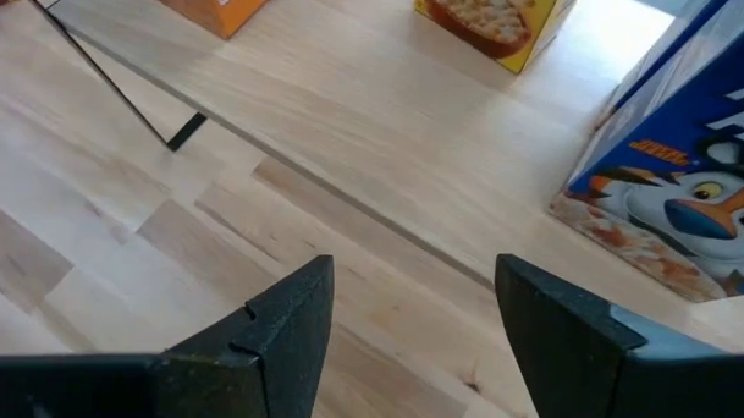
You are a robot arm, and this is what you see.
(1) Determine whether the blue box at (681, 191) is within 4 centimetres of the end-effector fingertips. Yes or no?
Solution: no
